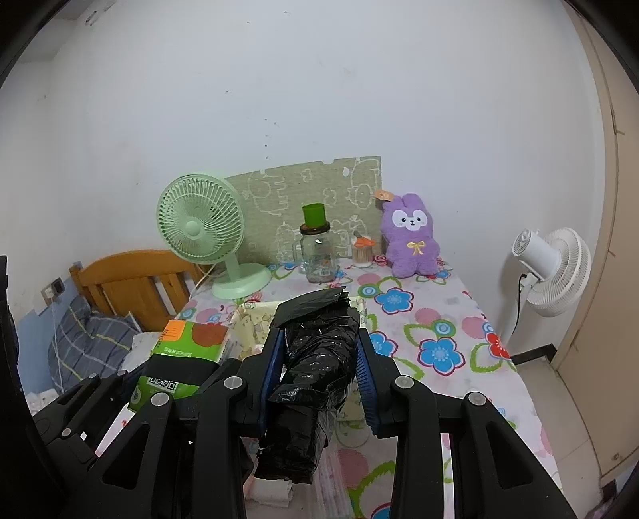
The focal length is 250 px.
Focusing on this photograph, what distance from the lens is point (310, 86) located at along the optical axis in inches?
19.87

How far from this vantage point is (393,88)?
1.598 feet

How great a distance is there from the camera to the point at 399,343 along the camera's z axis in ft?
1.281

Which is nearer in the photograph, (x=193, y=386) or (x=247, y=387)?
(x=247, y=387)

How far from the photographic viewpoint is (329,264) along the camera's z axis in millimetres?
594

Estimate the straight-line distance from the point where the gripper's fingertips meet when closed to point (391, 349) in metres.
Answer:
0.294

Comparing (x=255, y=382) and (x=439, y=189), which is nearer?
(x=255, y=382)

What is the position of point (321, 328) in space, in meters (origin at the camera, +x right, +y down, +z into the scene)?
(0.002, 0.025, 0.112)

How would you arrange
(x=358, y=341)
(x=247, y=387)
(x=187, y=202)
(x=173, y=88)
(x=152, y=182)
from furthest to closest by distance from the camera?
(x=152, y=182), (x=173, y=88), (x=187, y=202), (x=358, y=341), (x=247, y=387)

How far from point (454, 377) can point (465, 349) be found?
0.064 metres

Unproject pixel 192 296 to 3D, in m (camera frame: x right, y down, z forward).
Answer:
(-0.357, 0.065, 0.636)

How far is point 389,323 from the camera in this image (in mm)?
441

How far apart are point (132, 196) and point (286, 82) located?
0.647 metres

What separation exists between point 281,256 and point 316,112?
43.2cm

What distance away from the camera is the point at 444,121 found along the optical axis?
20.16 inches

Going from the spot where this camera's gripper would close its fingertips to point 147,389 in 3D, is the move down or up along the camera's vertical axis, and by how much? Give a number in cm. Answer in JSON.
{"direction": "down", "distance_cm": 3.1}

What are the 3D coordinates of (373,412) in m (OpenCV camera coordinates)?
(0.018, 0.045, 0.069)

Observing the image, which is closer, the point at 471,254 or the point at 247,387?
the point at 247,387

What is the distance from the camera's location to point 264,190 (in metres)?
0.654

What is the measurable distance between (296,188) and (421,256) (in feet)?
1.233

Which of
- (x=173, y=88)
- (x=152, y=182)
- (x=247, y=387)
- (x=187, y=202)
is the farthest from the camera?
(x=152, y=182)

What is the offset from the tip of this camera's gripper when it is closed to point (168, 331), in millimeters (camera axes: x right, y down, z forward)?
(-99, 1, 9)

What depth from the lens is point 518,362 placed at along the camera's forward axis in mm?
936

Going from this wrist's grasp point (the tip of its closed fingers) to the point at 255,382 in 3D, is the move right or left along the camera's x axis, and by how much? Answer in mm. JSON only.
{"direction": "left", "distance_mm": 23}

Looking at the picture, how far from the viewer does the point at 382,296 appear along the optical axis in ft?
1.706

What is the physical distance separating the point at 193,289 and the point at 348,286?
559 millimetres

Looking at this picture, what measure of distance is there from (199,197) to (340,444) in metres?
0.490
